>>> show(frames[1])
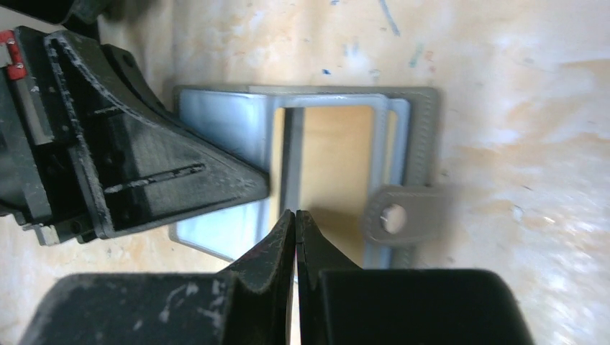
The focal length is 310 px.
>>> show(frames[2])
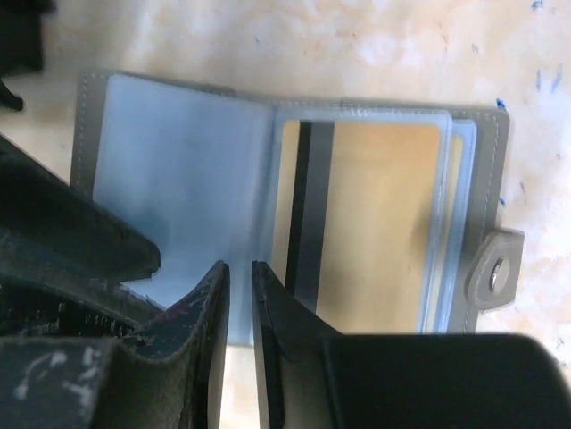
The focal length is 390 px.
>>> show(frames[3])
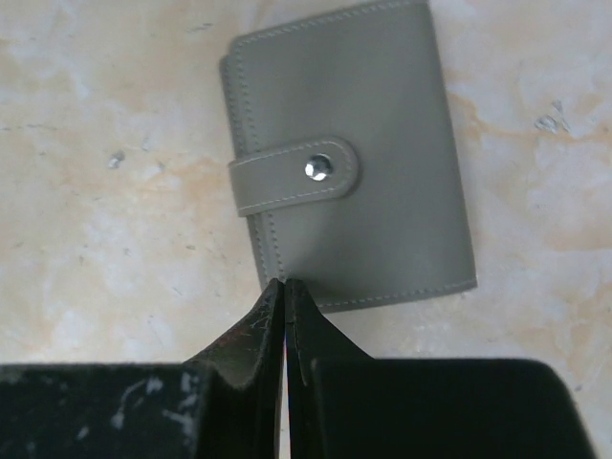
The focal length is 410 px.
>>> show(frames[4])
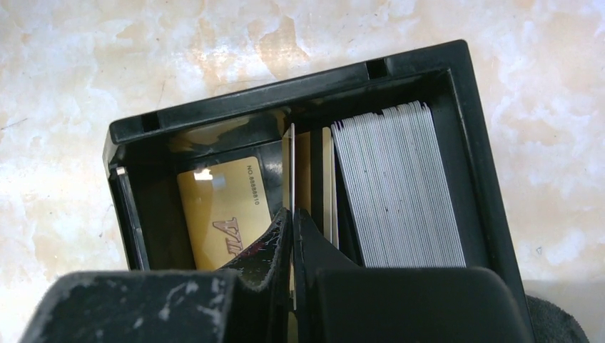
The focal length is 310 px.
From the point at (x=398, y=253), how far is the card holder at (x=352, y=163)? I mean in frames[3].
I'd say 3.8 centimeters.

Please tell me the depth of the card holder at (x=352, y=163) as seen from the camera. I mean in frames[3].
I'd say 15.2 centimeters.

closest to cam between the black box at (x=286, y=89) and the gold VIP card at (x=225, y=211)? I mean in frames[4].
Should be the black box.

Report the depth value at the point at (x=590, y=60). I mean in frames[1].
Its depth is about 11.0 centimeters.

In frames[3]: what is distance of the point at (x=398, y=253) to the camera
It's roughly 15.5 centimeters from the lens.

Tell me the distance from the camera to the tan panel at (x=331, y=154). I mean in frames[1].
Roughly 15.2 centimeters from the viewpoint.

